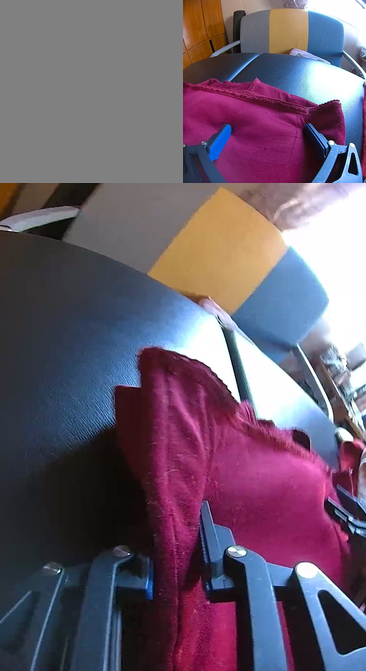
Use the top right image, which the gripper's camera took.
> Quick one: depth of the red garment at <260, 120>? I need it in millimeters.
Its depth is about 119mm.
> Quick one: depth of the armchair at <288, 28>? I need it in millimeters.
Its depth is about 647mm.
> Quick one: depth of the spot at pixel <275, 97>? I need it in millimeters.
Its depth is about 158mm.
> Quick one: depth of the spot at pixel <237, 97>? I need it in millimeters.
Its depth is about 146mm.
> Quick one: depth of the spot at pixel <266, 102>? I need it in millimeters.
Its depth is about 140mm.
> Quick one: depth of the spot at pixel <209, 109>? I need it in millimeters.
Its depth is about 121mm.
